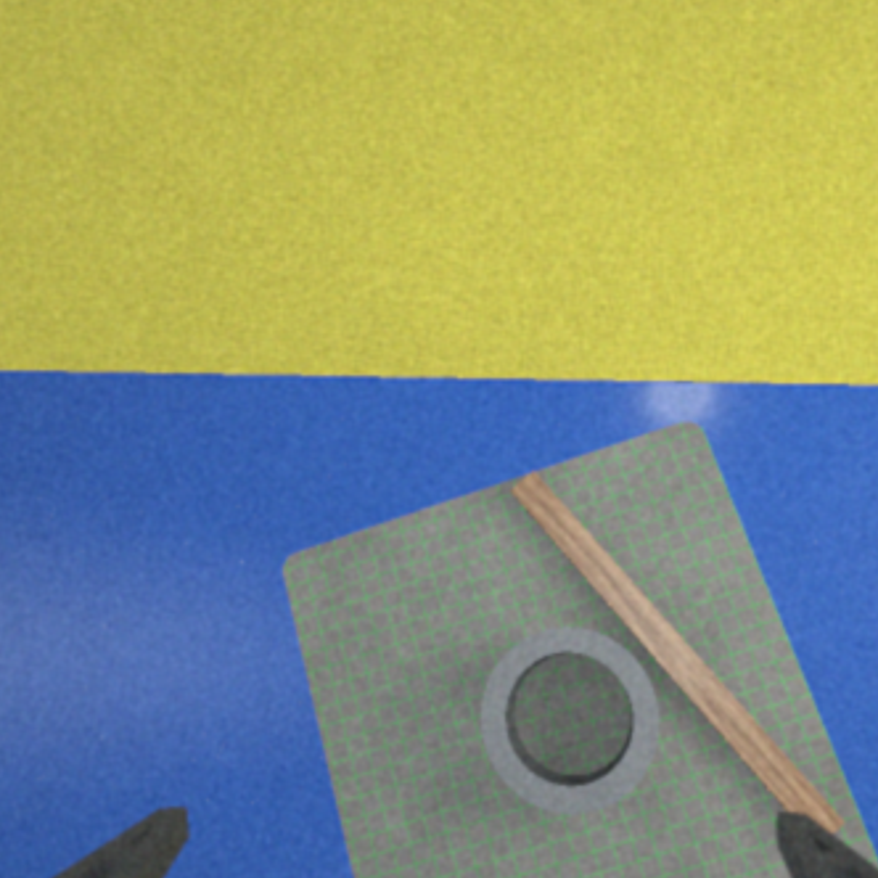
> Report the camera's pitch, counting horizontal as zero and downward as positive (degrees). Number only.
70
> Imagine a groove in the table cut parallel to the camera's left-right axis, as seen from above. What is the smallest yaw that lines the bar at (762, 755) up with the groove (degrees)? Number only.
52
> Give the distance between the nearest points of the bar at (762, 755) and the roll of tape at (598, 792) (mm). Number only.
11
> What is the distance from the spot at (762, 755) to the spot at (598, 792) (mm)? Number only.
107
